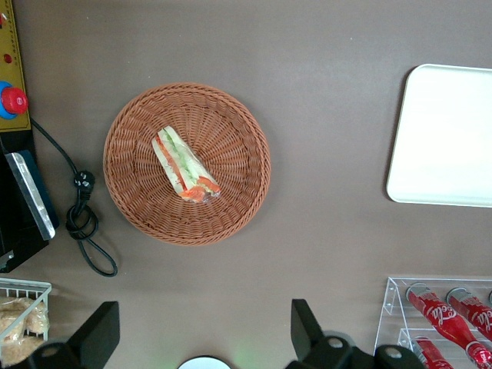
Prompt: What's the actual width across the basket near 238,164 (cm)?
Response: 29.0 centimeters

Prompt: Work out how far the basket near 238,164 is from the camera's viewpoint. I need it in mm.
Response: 567 millimeters

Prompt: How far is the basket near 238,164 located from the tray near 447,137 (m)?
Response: 0.413 meters

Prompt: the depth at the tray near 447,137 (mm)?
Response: 583 millimeters

